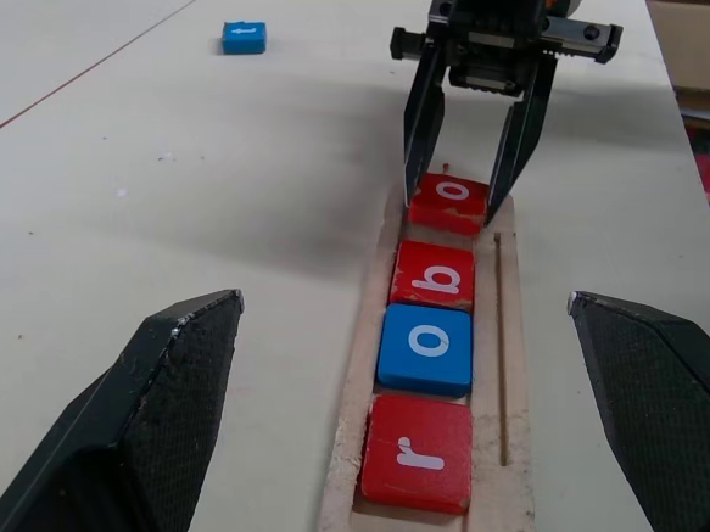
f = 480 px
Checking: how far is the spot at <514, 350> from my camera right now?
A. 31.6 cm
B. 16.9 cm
B
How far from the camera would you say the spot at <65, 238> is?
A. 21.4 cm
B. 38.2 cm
A
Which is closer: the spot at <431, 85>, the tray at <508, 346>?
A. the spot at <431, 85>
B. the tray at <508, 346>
B
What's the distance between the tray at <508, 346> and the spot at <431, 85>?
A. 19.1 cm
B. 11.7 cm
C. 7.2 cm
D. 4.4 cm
B
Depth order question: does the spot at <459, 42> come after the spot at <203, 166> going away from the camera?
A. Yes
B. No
B
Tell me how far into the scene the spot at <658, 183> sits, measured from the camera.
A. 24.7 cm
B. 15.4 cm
A
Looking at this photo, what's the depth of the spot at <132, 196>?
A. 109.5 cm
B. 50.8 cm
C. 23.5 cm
C
